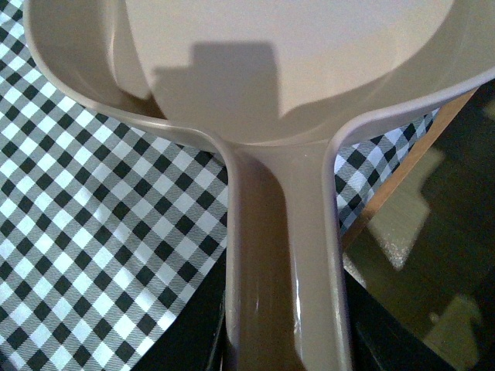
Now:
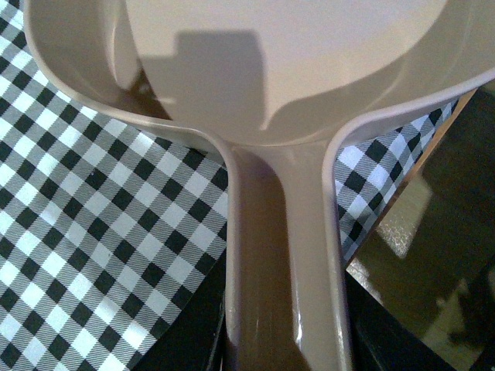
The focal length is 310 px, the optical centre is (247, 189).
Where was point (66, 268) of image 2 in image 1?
[92, 242]
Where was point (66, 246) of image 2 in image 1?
[93, 223]
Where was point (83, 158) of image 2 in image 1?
[112, 152]
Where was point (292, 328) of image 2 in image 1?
moved
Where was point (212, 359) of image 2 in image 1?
on the gripper
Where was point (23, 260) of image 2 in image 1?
[57, 233]
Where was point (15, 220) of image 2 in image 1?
[53, 200]
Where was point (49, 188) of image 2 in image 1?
[82, 175]
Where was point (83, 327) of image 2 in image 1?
[103, 291]
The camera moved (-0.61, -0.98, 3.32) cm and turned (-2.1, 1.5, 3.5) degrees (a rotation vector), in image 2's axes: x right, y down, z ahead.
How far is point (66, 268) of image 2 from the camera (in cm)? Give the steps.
In image 1: (92, 242)
Lens distortion: small
Corrected for the turn = (92, 242) rotated by (2.1, -1.5, -3.5) degrees = (86, 241)
Disparity in y = 241 - 268 = -27 px
Pixels from centre = 241 - 189 = 52 px
Depth = (focal length × move down - pixels from centre × move ahead) / disparity = (310 × (-0.98) - 52 × 3.32) / (-27) = (-303.8 - 172.64) / (-27) = -476.44 / (-27) = 17.6 cm
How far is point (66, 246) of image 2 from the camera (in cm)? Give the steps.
In image 1: (93, 223)
Lens distortion: small
Corrected for the turn = (93, 223) rotated by (2.1, -1.5, -3.5) degrees = (85, 222)
Disparity in y = 222 - 246 = -24 px
Pixels from centre = 222 - 189 = 33 px
Depth = (focal length × move down - pixels from centre × move ahead) / disparity = (310 × (-0.98) - 33 × 3.32) / (-24) = (-303.8 - 109.56) / (-24) = -413.36 / (-24) = 17.2 cm
